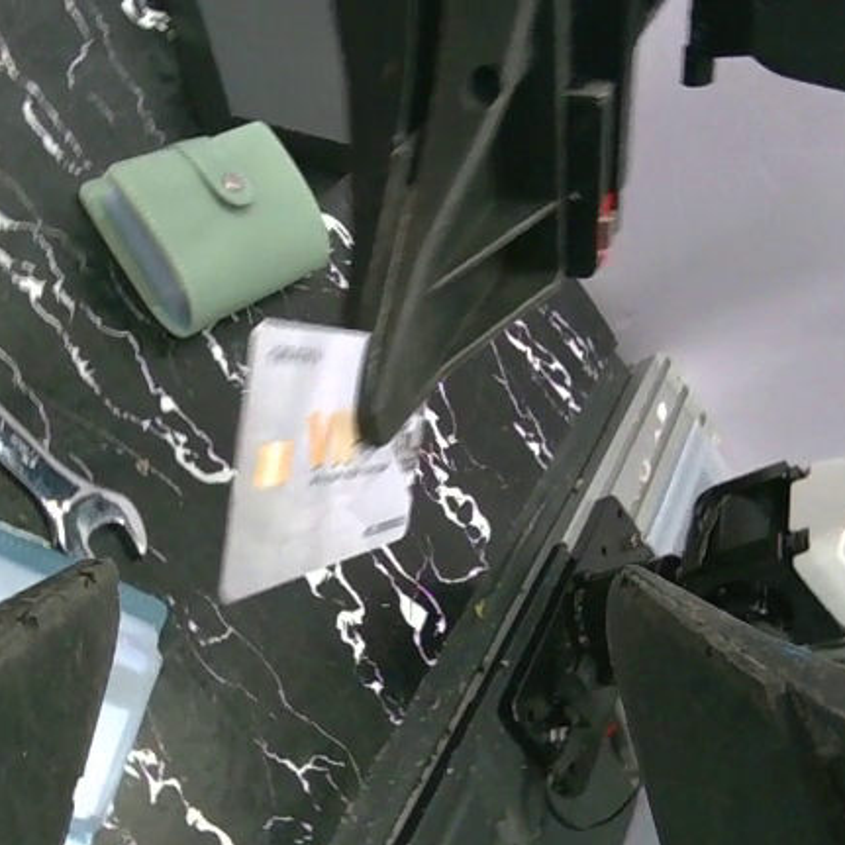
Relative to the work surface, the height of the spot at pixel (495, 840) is 0.0 cm.
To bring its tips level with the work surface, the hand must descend 18.1 cm.
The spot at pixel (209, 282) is 2.6 cm above the work surface.
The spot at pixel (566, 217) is 19.2 cm above the work surface.
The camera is 28.9 cm above the work surface.
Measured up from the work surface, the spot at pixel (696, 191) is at 9.3 cm.
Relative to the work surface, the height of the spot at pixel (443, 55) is 20.2 cm.
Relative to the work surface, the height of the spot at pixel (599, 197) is 20.2 cm.
